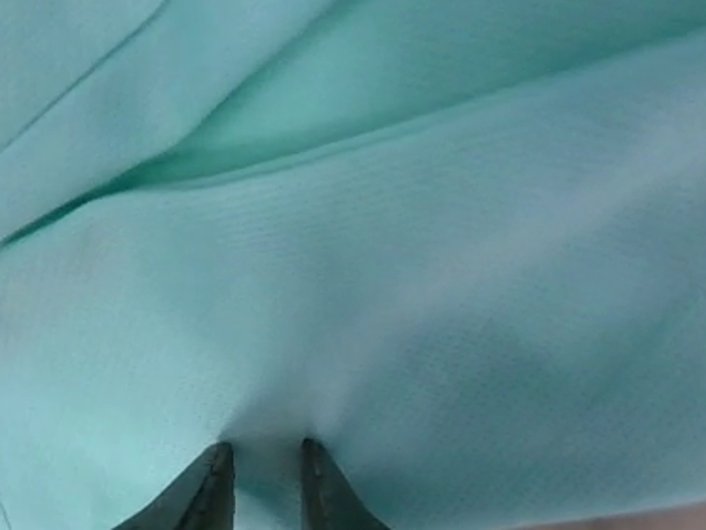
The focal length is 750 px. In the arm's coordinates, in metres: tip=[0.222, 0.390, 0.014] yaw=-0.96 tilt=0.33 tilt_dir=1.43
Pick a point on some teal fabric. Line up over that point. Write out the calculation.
Teal fabric: pixel (498, 204)
Going straight down, the gripper lands at: (265, 463)
Offset right in the image ≈ 0.036 m
Offset up in the image ≈ 0.059 m
Image right, in the arm's axes = (cos(yaw), sin(yaw)) = (cos(-0.96), sin(-0.96)) = (0.574, -0.819)
Image up, in the arm's axes = (-sin(yaw), cos(yaw)) = (0.819, 0.574)
Move = offset right * image right + offset up * image up = 0.036 * (0.574, -0.819) + 0.059 * (0.819, 0.574) = (0.069, 0.004) m
New position = tip + move = (0.222, 0.390) + (0.069, 0.004) = (0.291, 0.394) m
Length of the move = sqrt(0.069^2 + 0.004^2) = 0.069 m
Lined up to begin with (within 0.02 m)? 0.069 >= 0.02, so no
